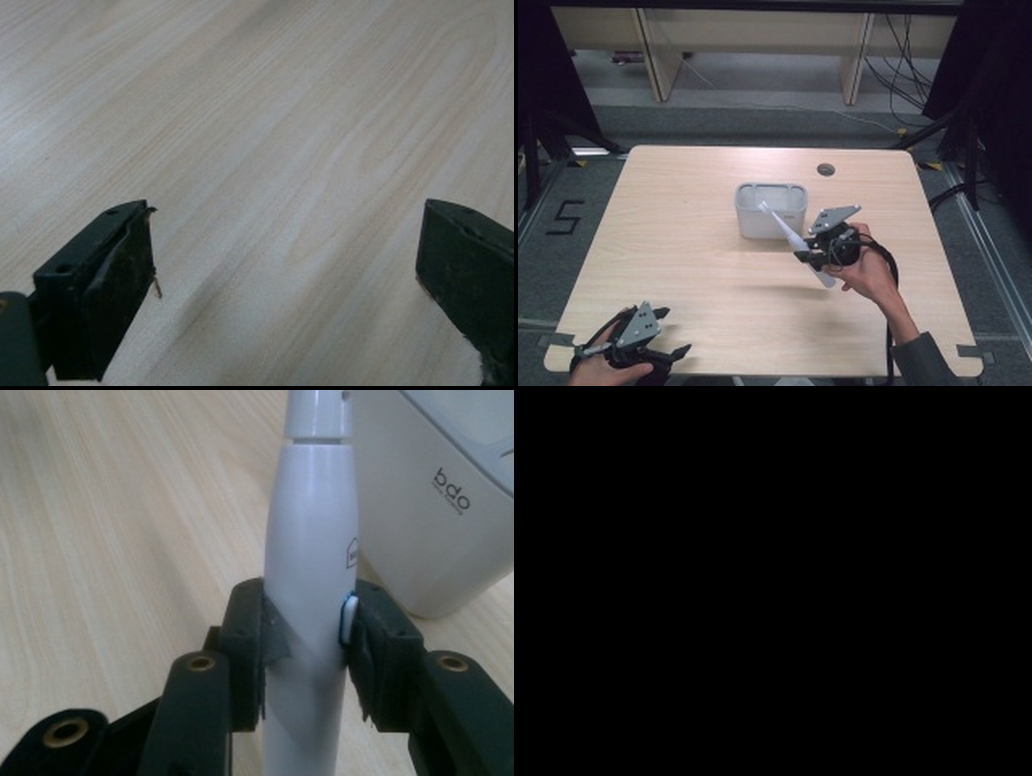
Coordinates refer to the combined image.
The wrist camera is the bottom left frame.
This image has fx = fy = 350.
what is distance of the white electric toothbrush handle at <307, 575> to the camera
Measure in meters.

0.085 m

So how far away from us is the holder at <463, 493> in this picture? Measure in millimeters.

134 mm

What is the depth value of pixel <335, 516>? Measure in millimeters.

82 mm

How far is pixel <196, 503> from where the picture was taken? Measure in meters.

0.253 m

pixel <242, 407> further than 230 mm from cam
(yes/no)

yes

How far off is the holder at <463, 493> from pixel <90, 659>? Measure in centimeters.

20.6 cm

